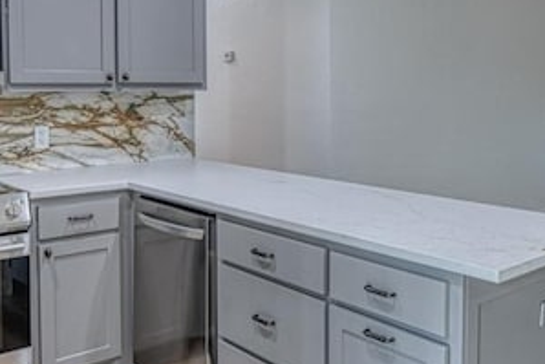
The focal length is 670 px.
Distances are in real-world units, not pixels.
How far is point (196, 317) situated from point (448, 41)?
10.7ft

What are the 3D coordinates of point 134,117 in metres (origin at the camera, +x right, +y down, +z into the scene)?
(-0.74, -0.35, 3.68)

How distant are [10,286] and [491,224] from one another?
183cm

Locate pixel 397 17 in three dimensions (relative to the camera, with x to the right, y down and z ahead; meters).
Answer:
(0.89, -1.16, 4.60)

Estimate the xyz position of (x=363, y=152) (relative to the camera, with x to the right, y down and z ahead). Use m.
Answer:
(0.61, -0.20, 4.49)

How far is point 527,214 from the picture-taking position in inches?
84.5

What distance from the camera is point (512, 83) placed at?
18.6 feet

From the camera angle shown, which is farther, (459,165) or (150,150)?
(459,165)

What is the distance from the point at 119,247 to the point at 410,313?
1563 millimetres

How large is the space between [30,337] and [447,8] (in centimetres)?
368

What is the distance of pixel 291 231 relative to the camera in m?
2.18

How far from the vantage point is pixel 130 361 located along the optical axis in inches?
123

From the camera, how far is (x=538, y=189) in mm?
6134

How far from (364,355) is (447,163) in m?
3.37

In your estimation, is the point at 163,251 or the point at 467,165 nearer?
the point at 163,251

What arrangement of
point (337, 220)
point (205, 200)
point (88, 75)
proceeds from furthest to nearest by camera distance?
1. point (88, 75)
2. point (205, 200)
3. point (337, 220)

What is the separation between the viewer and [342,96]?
4.32 m

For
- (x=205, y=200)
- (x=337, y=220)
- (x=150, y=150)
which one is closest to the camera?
(x=337, y=220)

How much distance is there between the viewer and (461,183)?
17.3ft

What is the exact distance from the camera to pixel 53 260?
9.28ft

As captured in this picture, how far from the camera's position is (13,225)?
268cm

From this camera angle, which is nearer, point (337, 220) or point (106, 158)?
point (337, 220)

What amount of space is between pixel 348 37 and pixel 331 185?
1.82m
